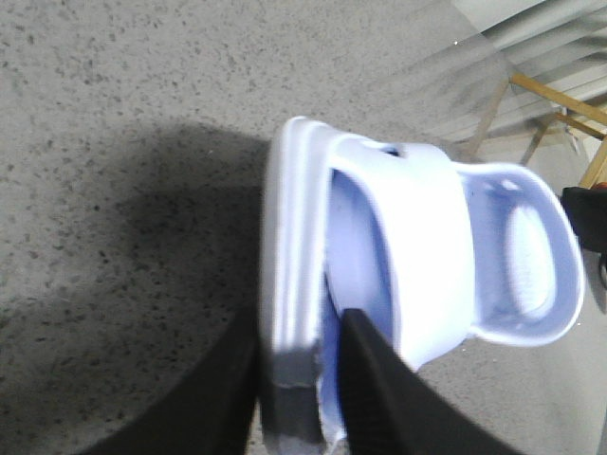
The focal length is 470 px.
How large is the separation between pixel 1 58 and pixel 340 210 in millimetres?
116

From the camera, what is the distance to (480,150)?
578 mm

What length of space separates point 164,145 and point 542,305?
0.178 m

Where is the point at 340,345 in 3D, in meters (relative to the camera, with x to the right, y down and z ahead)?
(0.009, 0.033, 0.114)

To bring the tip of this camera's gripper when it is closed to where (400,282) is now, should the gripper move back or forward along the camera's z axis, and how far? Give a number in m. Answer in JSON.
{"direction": "forward", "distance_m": 0.019}

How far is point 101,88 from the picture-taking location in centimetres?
17.0

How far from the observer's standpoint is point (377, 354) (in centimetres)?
9.0

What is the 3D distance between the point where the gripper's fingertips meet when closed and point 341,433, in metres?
0.040

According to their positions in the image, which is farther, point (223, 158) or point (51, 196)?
point (223, 158)

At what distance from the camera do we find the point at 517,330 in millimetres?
206

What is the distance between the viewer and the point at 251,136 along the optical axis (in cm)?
23.0

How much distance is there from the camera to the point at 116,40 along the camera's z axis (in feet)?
0.590

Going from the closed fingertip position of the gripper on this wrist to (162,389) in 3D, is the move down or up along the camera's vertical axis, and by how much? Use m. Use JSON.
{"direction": "down", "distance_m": 0.027}

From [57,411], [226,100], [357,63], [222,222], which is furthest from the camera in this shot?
[357,63]

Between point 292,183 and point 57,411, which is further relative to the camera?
point 57,411

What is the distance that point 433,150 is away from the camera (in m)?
0.183

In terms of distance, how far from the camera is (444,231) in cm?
15.7

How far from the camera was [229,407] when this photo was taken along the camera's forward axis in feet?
0.236

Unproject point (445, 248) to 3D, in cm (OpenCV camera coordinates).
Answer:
(4.7, 1.3, 15.6)

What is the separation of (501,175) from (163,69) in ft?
0.516

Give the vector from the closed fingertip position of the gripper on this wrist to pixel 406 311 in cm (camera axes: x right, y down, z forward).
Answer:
(3.0, -0.3, 2.1)

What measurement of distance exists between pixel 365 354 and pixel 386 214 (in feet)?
0.177

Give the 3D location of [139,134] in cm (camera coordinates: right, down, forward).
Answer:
(-6.2, -2.8, 17.7)

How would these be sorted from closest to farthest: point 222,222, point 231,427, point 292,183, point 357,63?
point 231,427, point 292,183, point 222,222, point 357,63

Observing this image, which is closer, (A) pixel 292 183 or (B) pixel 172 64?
(A) pixel 292 183

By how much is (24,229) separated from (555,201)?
21.1 cm

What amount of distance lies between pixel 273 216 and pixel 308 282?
0.017 metres
